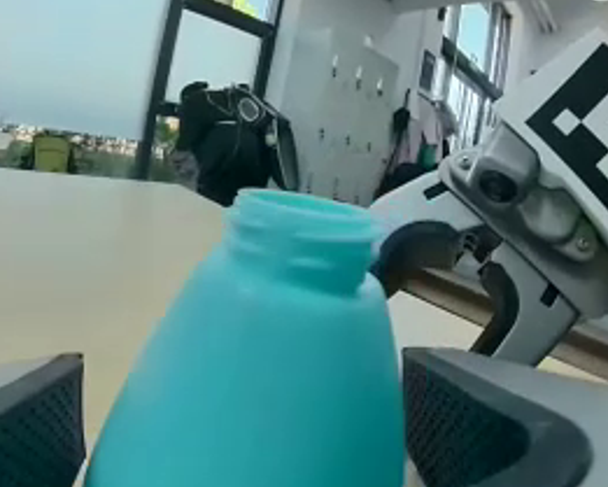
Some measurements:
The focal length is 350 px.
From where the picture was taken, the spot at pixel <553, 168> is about 0.12 m away.
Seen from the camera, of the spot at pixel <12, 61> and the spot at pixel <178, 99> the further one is the spot at pixel <178, 99>.
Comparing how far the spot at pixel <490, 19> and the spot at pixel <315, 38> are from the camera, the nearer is the spot at pixel <315, 38>.
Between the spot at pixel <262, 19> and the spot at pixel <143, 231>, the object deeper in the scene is the spot at pixel <262, 19>.
